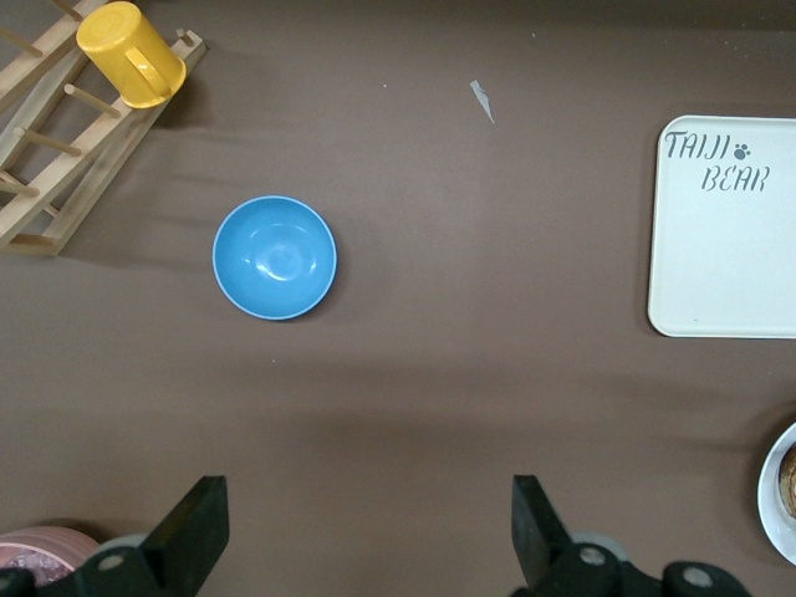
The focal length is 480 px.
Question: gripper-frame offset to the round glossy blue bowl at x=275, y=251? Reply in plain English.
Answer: Using the gripper's own axes, the move from the fingertips to the round glossy blue bowl at x=275, y=251 is 5.4in to the left, 3.5in up and 15.9in forward.

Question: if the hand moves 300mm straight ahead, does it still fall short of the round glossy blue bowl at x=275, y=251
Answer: yes

